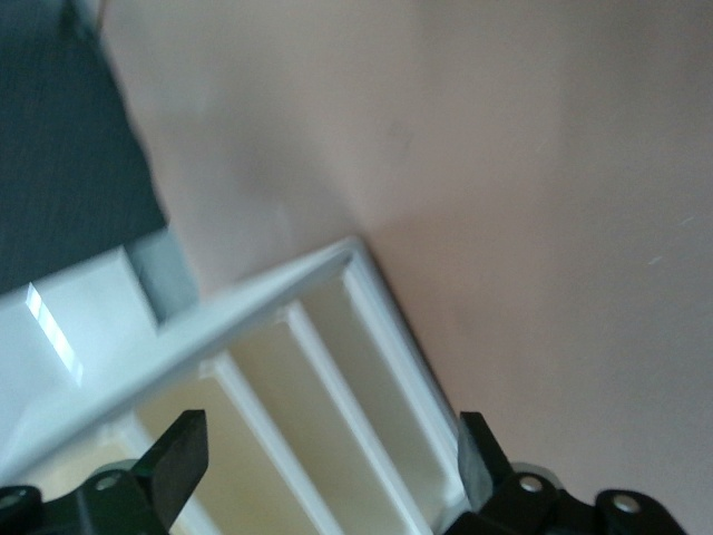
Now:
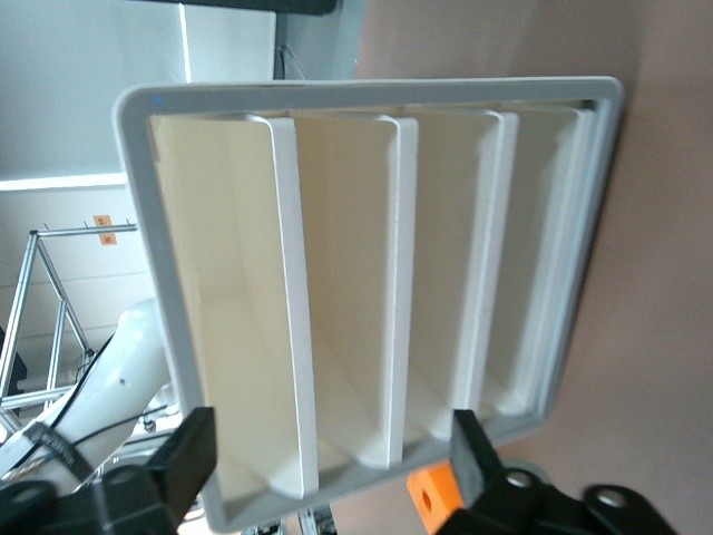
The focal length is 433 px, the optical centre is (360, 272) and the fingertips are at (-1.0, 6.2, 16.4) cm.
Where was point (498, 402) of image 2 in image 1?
[440, 492]
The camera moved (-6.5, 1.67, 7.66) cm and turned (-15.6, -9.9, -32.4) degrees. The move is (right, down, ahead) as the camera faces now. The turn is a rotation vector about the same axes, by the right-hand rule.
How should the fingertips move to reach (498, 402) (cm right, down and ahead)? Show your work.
In image 1: (440, 492)
Lens distortion: small
With the camera's turn undone = (440, 492) rotated by (15.6, 9.9, 32.4) degrees = (413, 394)
Parallax in x = 413 − 498 = -85 px
Pixels from centre = 413 − 360 = 53 px
Depth = (focal length × move right − pixels from centre × move ahead) / parallax = (433 × (-6.5) − 53 × 7.66) / (-85) = (-2814.5 − 405.98) / (-85) = -3220.48 / (-85) = 37.9 cm
Right of the camera ≈ 12.2 cm
Down from the camera ≈ 11.5 cm
From the fingertips = (right, down, depth) − fingertips = (12.2, 11.5, 37.9) − (-1.0, 6.2, 16.4) = (13.2, 5.3, 21.5) cm
Between the fingers? no
